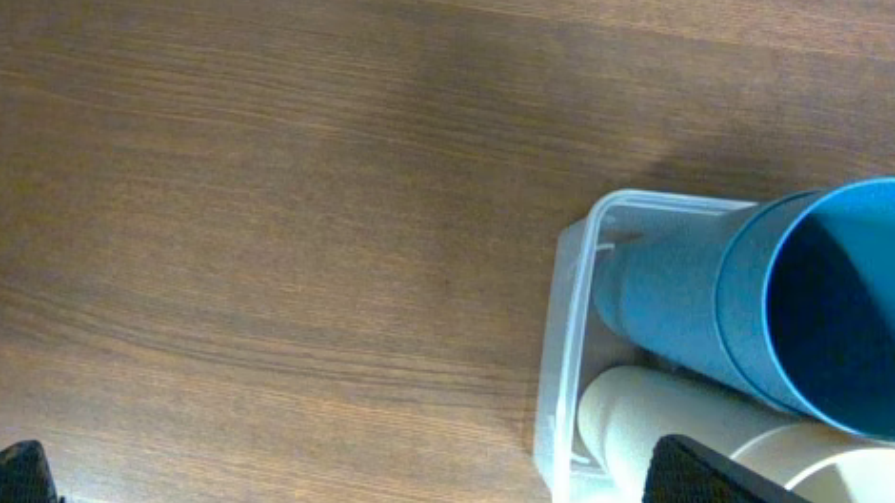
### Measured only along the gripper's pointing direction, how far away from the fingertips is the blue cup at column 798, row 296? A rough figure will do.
7 inches in the pointing direction.

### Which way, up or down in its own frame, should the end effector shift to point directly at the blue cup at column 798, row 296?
It's down in the gripper's frame.

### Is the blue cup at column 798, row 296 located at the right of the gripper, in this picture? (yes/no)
yes

